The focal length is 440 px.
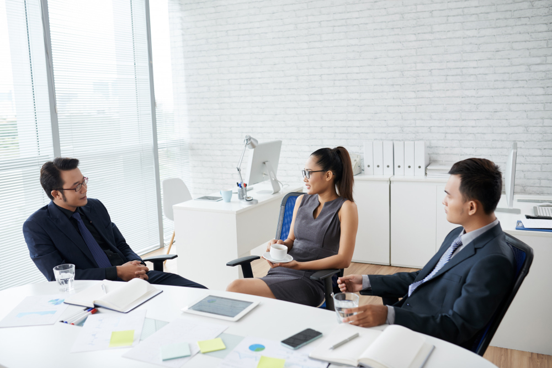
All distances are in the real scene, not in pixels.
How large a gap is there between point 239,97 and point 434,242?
264 cm

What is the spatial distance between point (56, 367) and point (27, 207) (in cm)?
255

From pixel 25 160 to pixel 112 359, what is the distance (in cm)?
263

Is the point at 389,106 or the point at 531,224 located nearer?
the point at 531,224

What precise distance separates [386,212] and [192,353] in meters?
3.07

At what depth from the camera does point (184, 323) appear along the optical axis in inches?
59.6

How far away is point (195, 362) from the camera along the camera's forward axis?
4.17 ft

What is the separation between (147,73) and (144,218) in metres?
1.54

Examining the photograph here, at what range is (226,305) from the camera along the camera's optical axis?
1635mm

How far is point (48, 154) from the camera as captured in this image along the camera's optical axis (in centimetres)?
359

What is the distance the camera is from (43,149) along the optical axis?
3553 mm

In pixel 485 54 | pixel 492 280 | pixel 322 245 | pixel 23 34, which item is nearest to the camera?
pixel 492 280

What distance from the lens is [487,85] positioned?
13.1 ft

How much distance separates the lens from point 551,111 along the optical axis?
383cm

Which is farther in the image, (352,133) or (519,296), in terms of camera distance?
(352,133)

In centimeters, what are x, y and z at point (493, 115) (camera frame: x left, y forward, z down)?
(-199, 402, -62)

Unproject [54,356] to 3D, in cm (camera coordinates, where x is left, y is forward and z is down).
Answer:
(67, 134, 53)

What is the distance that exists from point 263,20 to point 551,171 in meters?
3.23

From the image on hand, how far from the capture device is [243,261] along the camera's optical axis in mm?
2328

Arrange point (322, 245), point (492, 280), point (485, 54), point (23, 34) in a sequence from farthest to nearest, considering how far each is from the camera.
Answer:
1. point (485, 54)
2. point (23, 34)
3. point (322, 245)
4. point (492, 280)

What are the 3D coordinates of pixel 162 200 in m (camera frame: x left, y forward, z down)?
(1.31, 5.05, 0.18)

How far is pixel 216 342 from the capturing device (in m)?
1.36

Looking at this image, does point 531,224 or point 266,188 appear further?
point 266,188
